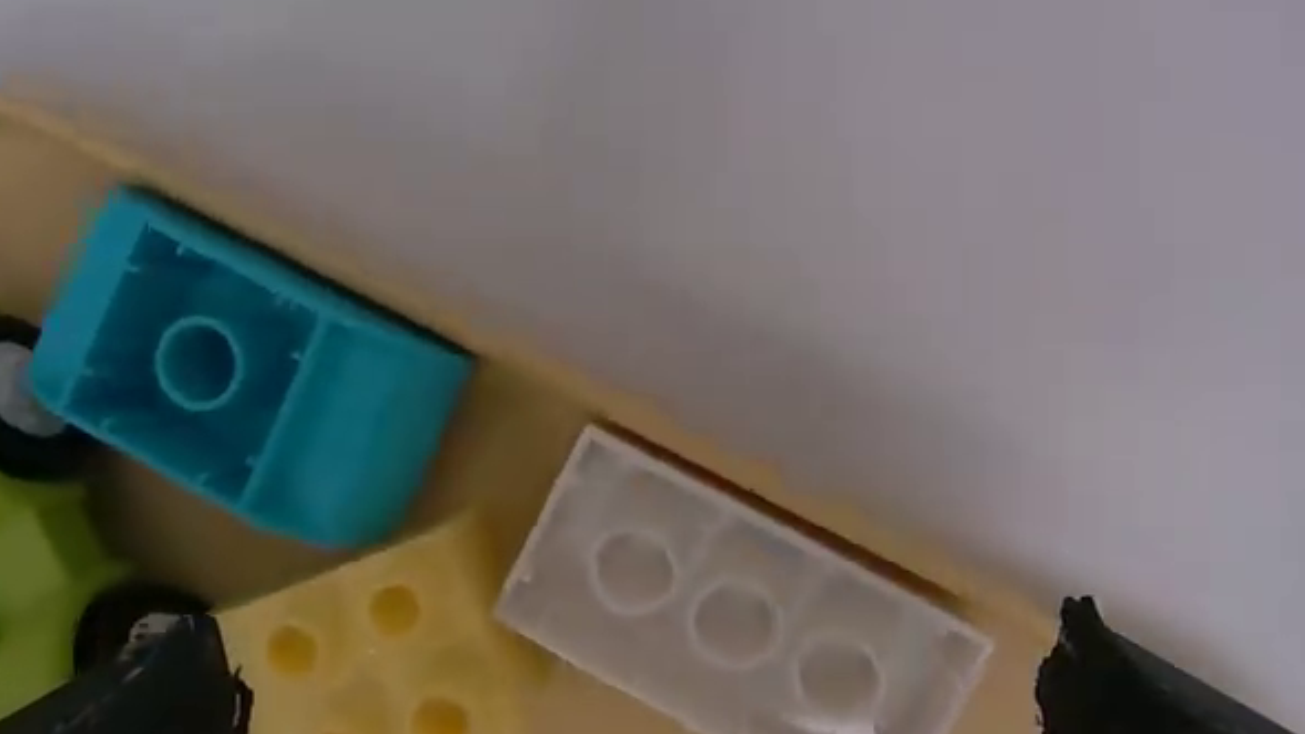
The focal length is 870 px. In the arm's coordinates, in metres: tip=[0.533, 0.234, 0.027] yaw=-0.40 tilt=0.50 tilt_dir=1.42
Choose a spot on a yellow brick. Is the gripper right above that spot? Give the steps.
Yellow brick: at (368, 664)
Going straight down, the gripper lands at: (658, 601)
Error right in the image ≈ -0.040 m
Error up in the image ≈ -0.007 m
Image right, in the arm's axes = (cos(yaw), sin(yaw)) = (cos(-0.40), sin(-0.40)) = (0.921, -0.389)
Image up, in the arm's axes = (-sin(yaw), cos(yaw)) = (0.389, 0.921)
Move = error right × image right + error up × image up = -0.040 × (0.921, -0.389) + (-0.007) × (0.389, 0.921) = (-0.040, 0.009) m
Target = tip + move = (0.533, 0.234) + (-0.040, 0.009) = (0.493, 0.243) m
Length of the move = √((-0.040)² + 0.009²) = 0.041 m
Lined up (within 0.02 m)? 0.041 ≥ 0.02, so no
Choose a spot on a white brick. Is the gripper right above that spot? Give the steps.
White brick: at (742, 622)
Going straight down, the gripper lands at: (658, 601)
Error right in the image ≈ 0.012 m
Error up in the image ≈ -0.003 m
Image right, in the arm's axes = (cos(yaw), sin(yaw)) = (cos(-0.40), sin(-0.40)) = (0.921, -0.389)
Image up, in the arm's axes = (-sin(yaw), cos(yaw)) = (0.389, 0.921)
Move = error right × image right + error up × image up = 0.012 × (0.921, -0.389) + (-0.003) × (0.389, 0.921) = (0.010, -0.007) m
Target = tip + move = (0.533, 0.234) + (0.010, -0.007) = (0.543, 0.227) m
Length of the move = √(0.010² + (-0.007)²) = 0.012 m
Lined up (within 0.02 m)? 0.012 < 0.02, so yes
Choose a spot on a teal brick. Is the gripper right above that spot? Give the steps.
Teal brick: at (244, 374)
Going straight down, the gripper lands at: (658, 601)
Error right in the image ≈ -0.057 m
Error up in the image ≈ 0.034 m
Image right, in the arm's axes = (cos(yaw), sin(yaw)) = (cos(-0.40), sin(-0.40)) = (0.921, -0.389)
Image up, in the arm's axes = (-sin(yaw), cos(yaw)) = (0.389, 0.921)
Move = error right × image right + error up × image up = -0.057 × (0.921, -0.389) + 0.034 × (0.389, 0.921) = (-0.039, 0.053) m
Target = tip + move = (0.533, 0.234) + (-0.039, 0.053) = (0.494, 0.287) m
Length of the move = √((-0.039)² + 0.053²) = 0.066 m
Lined up (within 0.02 m)? 0.066 ≥ 0.02, so no
